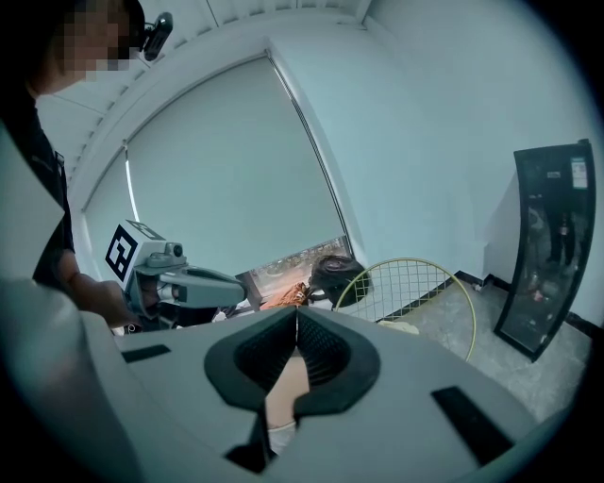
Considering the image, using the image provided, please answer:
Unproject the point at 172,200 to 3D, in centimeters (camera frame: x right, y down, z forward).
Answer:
(-104.6, -31.0, 93.5)

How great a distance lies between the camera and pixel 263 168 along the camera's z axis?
0.924 meters

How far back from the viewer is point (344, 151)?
726 millimetres

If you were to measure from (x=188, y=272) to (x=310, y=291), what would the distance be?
35.40 inches

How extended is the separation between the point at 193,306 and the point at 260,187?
93.0cm

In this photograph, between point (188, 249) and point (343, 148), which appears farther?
point (188, 249)

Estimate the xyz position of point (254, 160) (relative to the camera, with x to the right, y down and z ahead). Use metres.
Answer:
(-0.312, -0.543, 0.912)

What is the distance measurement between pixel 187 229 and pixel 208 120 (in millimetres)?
907

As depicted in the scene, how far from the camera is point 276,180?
3.090ft

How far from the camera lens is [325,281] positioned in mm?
831

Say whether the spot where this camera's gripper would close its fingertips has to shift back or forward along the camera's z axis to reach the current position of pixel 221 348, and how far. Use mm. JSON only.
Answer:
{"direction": "back", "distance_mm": 59}

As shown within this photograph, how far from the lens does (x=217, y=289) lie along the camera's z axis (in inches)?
5.86

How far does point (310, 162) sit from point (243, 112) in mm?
661

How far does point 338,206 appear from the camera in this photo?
3.212 feet

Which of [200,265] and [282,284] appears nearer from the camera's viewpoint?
[200,265]

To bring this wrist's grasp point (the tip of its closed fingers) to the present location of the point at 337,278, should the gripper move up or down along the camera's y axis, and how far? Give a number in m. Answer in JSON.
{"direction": "down", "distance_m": 0.192}

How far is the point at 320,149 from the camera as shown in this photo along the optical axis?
89.1 cm

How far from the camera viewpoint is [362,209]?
78.4cm

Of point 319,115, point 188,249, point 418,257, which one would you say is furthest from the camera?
point 188,249

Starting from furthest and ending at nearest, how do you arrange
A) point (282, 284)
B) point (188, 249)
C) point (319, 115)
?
point (282, 284) → point (188, 249) → point (319, 115)

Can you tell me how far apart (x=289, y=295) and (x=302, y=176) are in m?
0.865

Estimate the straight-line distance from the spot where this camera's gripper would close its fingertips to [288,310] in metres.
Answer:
0.007

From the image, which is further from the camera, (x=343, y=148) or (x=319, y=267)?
(x=319, y=267)

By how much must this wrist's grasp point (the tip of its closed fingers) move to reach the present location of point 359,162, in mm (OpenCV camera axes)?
(357, -490, 632)

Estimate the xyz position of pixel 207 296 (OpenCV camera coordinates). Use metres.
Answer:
(-0.107, 0.069, 0.143)

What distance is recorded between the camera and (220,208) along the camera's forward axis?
961 millimetres

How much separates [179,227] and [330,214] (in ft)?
3.961
